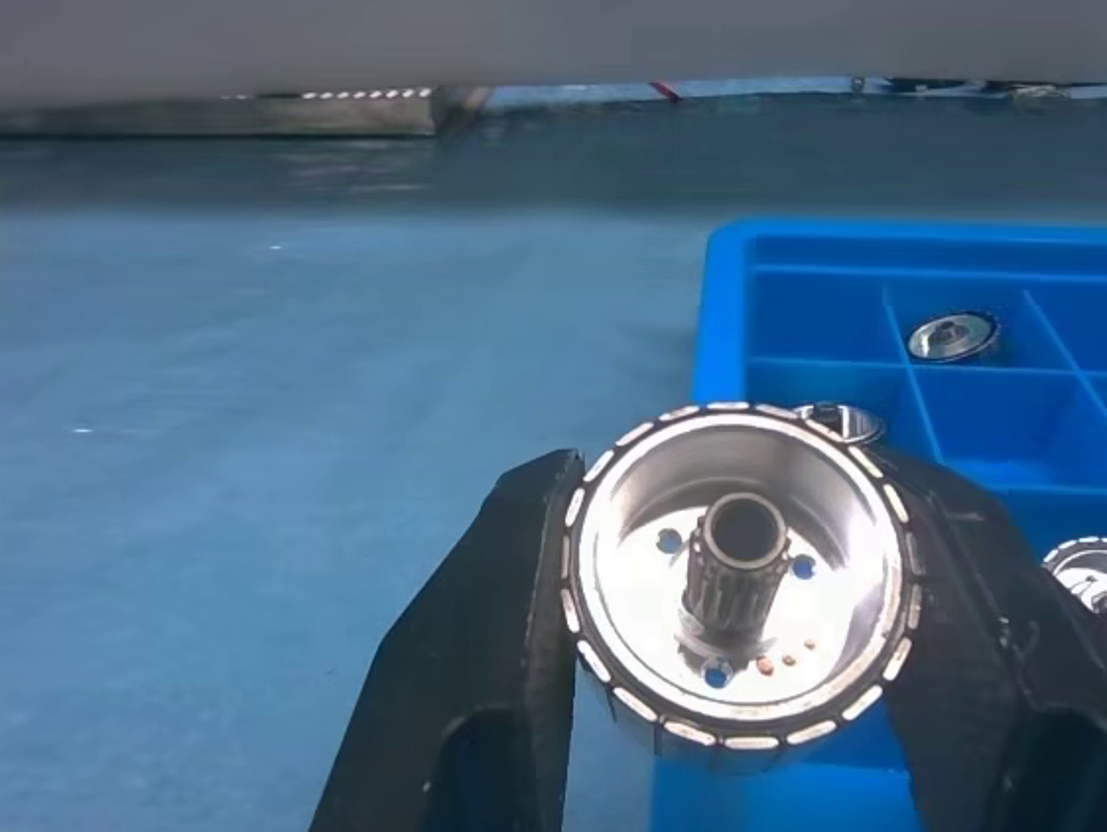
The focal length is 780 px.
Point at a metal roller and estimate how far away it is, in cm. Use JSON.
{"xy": [737, 598], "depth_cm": 8.0}
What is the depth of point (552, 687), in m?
0.070
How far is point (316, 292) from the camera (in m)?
0.395
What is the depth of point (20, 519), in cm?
25.7
